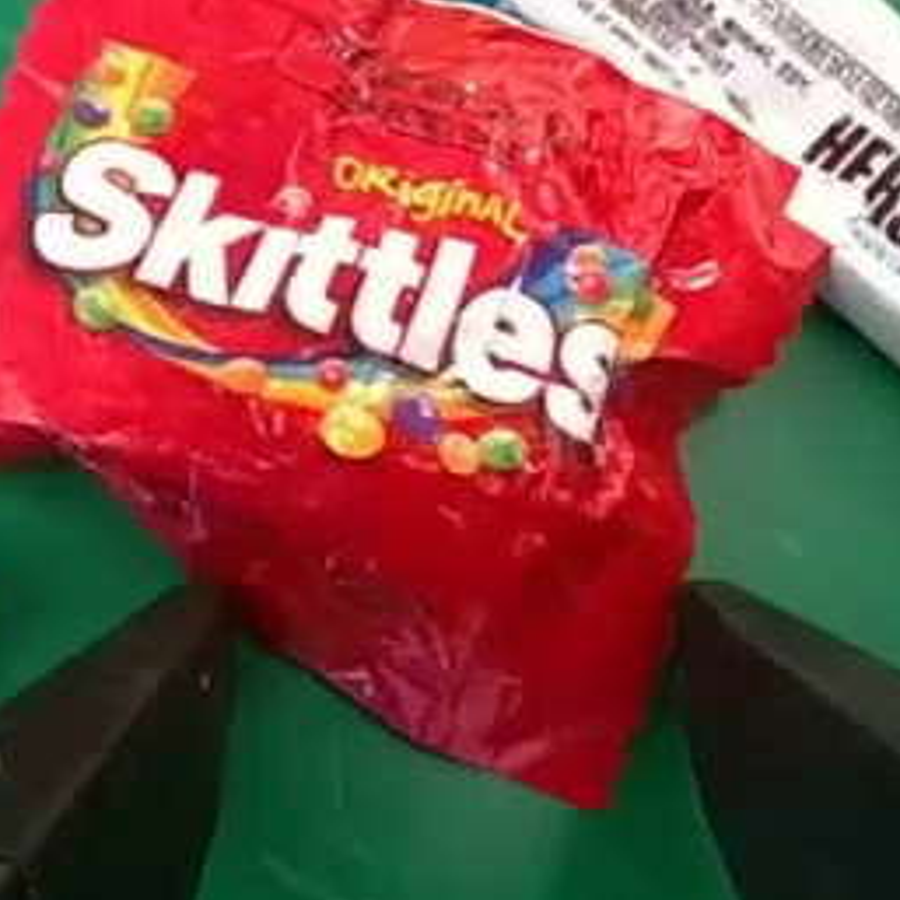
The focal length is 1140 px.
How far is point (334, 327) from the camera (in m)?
0.094
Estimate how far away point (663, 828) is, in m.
0.107
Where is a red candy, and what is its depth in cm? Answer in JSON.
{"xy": [379, 376], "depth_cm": 9.3}
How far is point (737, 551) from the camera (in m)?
0.114
